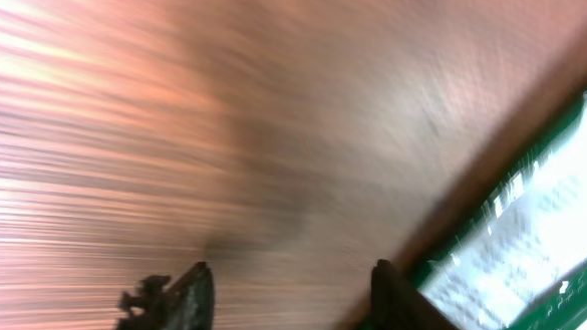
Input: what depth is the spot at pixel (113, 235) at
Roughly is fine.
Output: around 8 cm
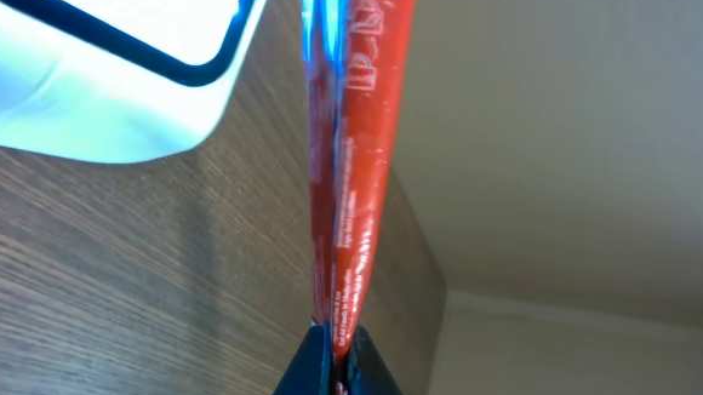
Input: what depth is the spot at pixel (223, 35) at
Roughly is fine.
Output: around 13 cm
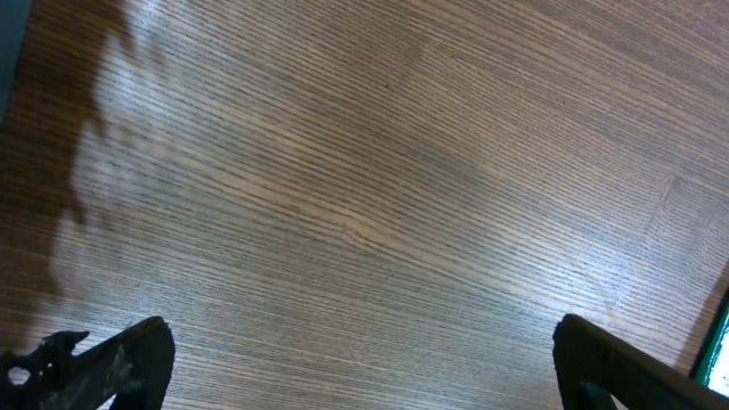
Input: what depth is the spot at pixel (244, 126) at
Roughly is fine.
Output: around 16 cm
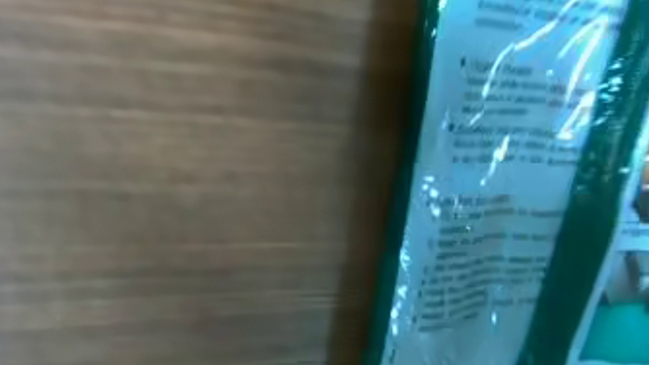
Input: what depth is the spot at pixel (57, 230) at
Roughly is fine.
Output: around 14 cm
